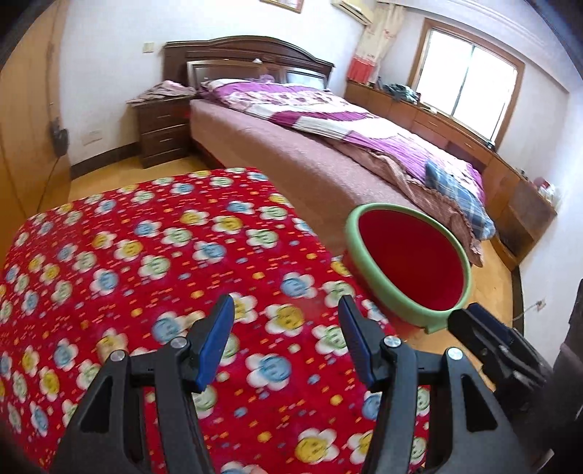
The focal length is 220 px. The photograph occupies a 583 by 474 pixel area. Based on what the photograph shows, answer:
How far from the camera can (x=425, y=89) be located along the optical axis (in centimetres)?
225.9

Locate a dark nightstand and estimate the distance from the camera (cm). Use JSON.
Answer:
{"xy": [160, 127], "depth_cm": 126.7}

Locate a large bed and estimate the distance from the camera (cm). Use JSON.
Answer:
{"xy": [328, 145], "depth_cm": 95.0}

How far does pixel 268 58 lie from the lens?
1.69m

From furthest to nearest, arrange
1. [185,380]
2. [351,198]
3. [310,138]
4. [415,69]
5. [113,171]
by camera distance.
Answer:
[415,69] → [113,171] → [310,138] → [351,198] → [185,380]

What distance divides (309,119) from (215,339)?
1.13 meters

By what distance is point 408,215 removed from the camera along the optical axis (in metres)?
0.40

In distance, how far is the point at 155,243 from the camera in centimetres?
25.8

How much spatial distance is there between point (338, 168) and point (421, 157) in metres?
0.68

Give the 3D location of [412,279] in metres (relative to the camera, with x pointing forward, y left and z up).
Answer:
(0.432, -0.269, -0.082)

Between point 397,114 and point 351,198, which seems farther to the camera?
point 397,114

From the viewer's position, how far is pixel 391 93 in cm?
229.7

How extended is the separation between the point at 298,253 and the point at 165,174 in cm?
147.4

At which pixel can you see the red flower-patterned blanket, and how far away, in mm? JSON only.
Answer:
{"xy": [145, 263], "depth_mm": 234}

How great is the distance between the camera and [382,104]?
8.103 feet

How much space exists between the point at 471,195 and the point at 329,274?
0.79m

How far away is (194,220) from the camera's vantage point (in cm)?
30.1

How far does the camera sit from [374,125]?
4.606 feet

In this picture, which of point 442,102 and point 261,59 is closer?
point 261,59

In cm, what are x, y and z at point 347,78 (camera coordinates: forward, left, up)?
(259.7, -86.6, 240.1)
